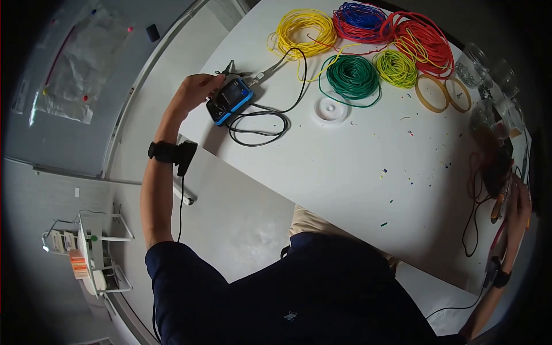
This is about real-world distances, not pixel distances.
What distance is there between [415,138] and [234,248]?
3.911 feet

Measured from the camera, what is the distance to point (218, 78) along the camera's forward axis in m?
0.325

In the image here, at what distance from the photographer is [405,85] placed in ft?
0.770

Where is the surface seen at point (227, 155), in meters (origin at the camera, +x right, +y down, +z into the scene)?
(-0.094, -0.034, 0.350)

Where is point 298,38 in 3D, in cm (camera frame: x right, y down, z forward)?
(5.9, -32.7, 33.7)

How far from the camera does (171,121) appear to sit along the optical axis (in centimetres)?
26.9

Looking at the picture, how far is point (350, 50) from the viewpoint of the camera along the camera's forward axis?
291mm

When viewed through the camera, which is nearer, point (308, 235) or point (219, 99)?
point (219, 99)

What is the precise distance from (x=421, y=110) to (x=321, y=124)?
0.691ft

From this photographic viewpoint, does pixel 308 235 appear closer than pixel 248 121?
No

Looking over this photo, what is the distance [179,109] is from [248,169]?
0.173 m

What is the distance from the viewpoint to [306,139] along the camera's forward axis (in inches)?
11.93

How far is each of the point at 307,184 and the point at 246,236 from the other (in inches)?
37.32

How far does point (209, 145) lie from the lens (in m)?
0.370

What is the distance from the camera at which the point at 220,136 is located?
1.182ft

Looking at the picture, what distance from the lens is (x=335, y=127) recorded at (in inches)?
11.43

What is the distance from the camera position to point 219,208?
1196 mm

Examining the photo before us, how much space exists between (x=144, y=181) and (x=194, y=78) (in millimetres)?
230

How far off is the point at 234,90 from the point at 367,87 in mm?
262

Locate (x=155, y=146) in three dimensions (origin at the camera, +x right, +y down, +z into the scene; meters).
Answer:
(-0.211, -0.045, 0.262)
